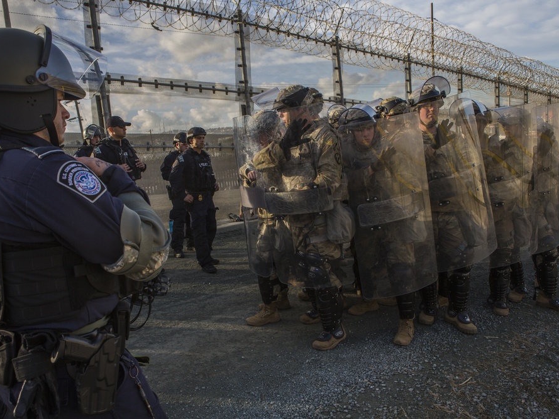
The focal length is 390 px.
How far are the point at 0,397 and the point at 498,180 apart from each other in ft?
12.1

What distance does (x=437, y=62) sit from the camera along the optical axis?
11.6m

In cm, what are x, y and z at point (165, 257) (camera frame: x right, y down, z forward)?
(-40, 17, 134)

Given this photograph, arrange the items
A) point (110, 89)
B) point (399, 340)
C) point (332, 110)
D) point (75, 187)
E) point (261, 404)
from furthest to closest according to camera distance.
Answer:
1. point (110, 89)
2. point (332, 110)
3. point (399, 340)
4. point (261, 404)
5. point (75, 187)

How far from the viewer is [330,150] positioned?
292 centimetres

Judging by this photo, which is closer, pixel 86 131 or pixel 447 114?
pixel 447 114

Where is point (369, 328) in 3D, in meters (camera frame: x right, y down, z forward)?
(0.78, 1.03, 3.38)

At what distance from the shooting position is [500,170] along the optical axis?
345 centimetres

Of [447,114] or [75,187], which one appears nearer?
[75,187]

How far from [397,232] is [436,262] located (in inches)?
17.4

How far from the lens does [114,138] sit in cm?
531

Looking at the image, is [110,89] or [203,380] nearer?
[203,380]

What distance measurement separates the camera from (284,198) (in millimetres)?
2975

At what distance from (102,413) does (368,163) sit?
2371 mm

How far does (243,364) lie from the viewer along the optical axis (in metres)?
2.88

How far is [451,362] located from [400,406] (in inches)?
26.1

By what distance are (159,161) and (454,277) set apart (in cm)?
526

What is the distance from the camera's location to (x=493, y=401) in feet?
7.54

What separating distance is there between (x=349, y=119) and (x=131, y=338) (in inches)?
105

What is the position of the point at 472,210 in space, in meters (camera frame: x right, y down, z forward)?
(1.59, 0.00, 3.25)

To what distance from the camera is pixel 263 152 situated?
305cm

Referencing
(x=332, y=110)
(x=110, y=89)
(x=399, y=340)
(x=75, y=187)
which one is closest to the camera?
(x=75, y=187)

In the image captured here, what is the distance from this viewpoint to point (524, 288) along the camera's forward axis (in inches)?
152
